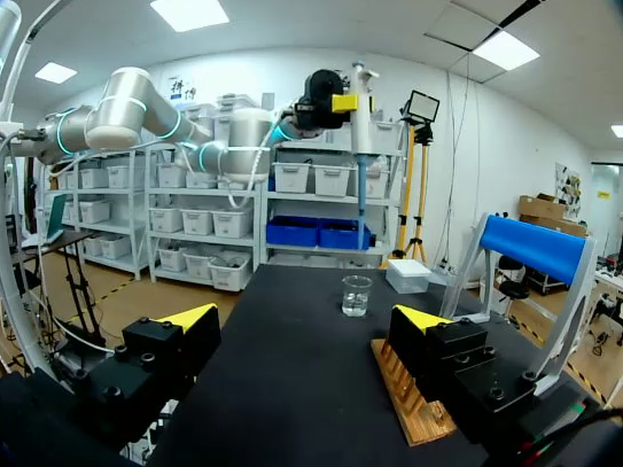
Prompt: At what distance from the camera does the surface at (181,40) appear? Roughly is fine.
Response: The surface at (181,40) sits about 68 in away.

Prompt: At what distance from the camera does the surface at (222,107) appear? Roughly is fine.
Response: The surface at (222,107) sits about 70 in away.

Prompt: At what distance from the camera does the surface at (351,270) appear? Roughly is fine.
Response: The surface at (351,270) sits about 33 in away.

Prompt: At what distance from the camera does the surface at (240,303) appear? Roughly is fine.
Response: The surface at (240,303) sits about 22 in away.

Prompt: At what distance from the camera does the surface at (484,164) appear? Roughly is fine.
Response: The surface at (484,164) sits about 93 in away.

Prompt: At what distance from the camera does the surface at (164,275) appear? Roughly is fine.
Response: The surface at (164,275) sits about 83 in away.

